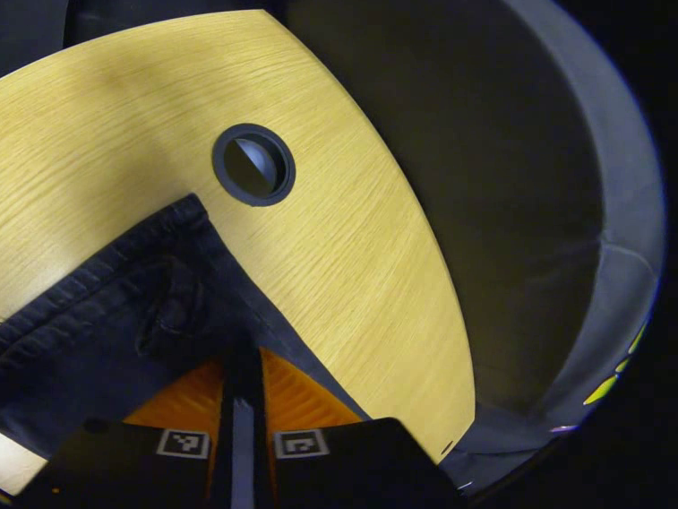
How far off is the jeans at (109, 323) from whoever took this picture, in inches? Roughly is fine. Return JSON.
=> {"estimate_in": 4}
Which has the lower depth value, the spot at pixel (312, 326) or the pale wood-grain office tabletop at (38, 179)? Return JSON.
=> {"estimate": "pale wood-grain office tabletop at (38, 179)"}
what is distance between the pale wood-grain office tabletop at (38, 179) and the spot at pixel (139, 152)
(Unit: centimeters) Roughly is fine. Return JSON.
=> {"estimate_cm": 6}
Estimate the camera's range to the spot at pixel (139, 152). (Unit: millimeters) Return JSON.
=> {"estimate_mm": 125}
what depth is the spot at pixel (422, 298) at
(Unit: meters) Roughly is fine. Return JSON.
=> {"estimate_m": 0.32}
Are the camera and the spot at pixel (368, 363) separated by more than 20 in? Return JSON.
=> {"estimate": false}
